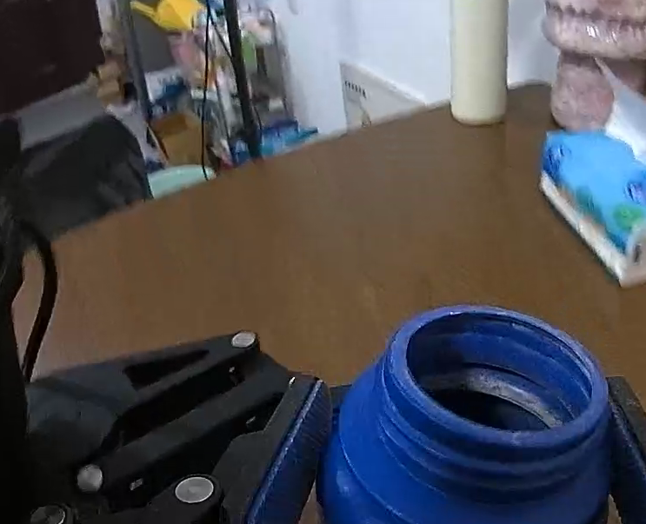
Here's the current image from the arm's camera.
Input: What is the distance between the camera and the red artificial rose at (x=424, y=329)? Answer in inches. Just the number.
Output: red artificial rose not found
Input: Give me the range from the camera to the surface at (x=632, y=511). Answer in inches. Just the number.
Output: 3.1
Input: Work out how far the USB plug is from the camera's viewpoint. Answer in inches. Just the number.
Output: no USB plug in this image
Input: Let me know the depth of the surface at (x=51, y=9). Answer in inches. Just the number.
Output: 132.6
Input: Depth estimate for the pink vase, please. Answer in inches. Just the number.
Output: 15.7
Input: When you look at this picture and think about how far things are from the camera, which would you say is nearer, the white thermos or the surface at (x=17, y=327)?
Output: surface at (x=17, y=327)
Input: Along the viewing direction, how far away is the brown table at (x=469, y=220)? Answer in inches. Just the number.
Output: 16.1
